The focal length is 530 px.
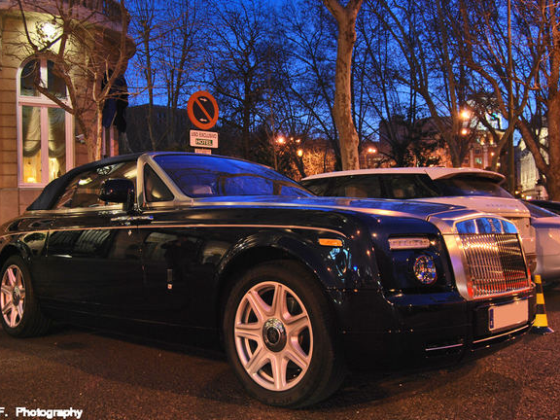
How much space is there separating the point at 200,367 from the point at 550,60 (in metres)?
20.7

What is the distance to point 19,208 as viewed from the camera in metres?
14.4

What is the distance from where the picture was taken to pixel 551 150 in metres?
20.6

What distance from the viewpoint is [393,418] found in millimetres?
2833

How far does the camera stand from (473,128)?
98.4ft

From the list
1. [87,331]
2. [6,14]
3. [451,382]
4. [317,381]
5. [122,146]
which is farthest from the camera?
[122,146]

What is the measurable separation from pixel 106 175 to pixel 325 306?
2.70m

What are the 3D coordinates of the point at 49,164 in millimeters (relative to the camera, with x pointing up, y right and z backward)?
(1272, -6495, -15081)

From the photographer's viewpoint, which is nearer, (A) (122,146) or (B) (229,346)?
(B) (229,346)

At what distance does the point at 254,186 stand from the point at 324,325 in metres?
1.74

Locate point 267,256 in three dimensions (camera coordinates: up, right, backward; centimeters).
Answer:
(-28, -7, -319)

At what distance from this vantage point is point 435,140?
31.5 metres

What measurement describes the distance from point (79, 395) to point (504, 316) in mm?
2617

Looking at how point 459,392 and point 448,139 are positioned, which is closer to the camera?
point 459,392

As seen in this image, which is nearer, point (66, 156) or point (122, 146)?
point (66, 156)

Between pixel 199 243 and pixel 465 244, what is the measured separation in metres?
1.63

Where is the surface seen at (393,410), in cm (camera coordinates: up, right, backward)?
(-111, 63, -295)

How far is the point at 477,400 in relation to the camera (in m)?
3.10

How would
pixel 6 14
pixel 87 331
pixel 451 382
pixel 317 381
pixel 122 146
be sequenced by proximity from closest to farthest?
pixel 317 381
pixel 451 382
pixel 87 331
pixel 6 14
pixel 122 146

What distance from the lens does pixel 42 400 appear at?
128 inches

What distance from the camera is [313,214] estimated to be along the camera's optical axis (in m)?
3.02

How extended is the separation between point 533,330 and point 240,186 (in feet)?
9.78

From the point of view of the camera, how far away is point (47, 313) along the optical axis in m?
4.78
